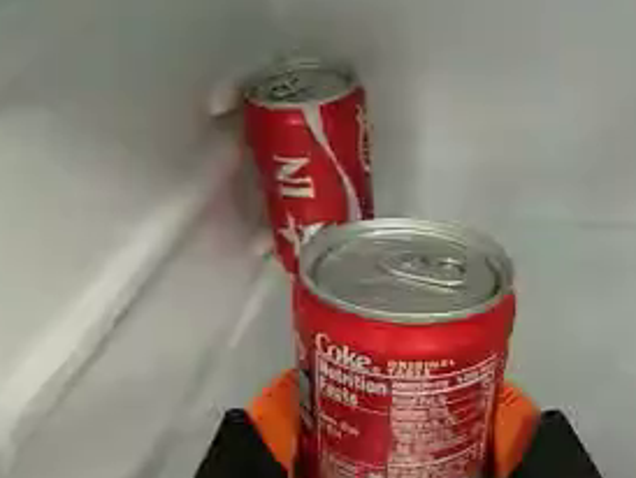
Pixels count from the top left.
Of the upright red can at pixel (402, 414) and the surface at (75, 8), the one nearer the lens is the upright red can at pixel (402, 414).
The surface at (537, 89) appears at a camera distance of 31.9 cm.
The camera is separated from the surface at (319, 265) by 14.3 cm.
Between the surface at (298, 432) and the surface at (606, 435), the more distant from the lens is the surface at (606, 435).
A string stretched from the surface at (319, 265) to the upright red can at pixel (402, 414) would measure 4.3 cm.
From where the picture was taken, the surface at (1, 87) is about 16.6 cm away.
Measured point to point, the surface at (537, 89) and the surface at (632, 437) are 23.9 cm apart.
